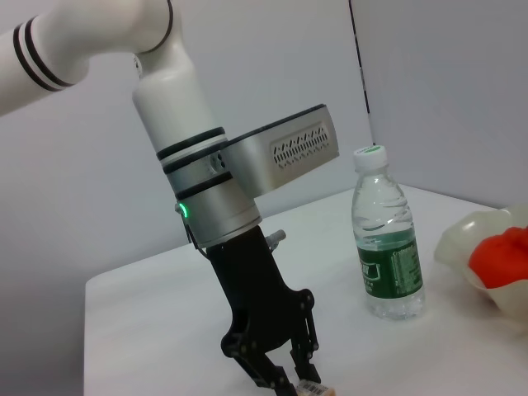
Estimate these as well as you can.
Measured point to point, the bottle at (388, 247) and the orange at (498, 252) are 10.8 cm apart.
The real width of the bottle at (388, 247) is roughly 5.9 cm.
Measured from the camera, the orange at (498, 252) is 49.5 cm away.
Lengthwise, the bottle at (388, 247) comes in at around 18.0 cm.
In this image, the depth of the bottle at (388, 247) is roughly 49.3 cm.
